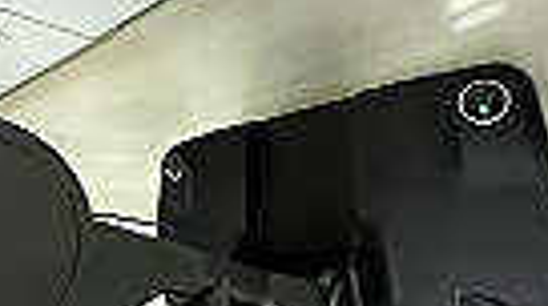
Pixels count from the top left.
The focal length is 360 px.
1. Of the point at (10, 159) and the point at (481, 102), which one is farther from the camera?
the point at (481, 102)
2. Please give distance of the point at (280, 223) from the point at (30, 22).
1111 millimeters
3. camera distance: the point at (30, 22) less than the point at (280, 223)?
no
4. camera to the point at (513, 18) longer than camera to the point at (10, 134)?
yes
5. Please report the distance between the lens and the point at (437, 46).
732 millimeters
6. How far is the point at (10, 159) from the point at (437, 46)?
746 millimeters
